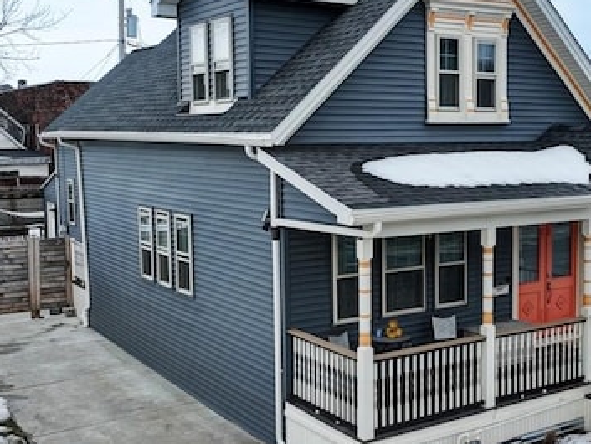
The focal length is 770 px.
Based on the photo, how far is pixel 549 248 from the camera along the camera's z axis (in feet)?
38.5

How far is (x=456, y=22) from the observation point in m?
10.6

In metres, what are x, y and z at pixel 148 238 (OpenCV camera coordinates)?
(-2.48, 0.28, 13.27)

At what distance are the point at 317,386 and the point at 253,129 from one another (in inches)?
125

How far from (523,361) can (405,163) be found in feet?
9.57

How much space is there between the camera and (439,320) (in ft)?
35.3

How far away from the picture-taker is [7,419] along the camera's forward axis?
35.7 ft

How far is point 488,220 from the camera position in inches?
350

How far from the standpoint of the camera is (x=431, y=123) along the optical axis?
10.6 meters

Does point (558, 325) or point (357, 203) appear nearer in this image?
point (357, 203)

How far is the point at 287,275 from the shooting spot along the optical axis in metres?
9.39

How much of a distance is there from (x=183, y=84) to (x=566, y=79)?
609 centimetres

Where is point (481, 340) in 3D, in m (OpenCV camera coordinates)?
(2.23, 1.43, 9.07)

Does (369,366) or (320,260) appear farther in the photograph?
(320,260)

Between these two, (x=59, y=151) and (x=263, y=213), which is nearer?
(x=263, y=213)

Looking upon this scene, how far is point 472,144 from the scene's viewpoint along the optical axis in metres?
10.9

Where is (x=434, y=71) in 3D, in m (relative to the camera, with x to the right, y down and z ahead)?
(1.92, -2.08, 10.52)

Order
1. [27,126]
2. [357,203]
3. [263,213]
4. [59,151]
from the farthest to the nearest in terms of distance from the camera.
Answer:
[27,126], [59,151], [263,213], [357,203]

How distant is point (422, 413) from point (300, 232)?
2.63 m

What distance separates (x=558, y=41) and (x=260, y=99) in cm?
473

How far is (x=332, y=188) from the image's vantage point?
8225mm

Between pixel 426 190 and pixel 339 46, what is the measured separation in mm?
2522

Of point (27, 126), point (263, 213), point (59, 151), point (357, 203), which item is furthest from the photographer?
point (27, 126)
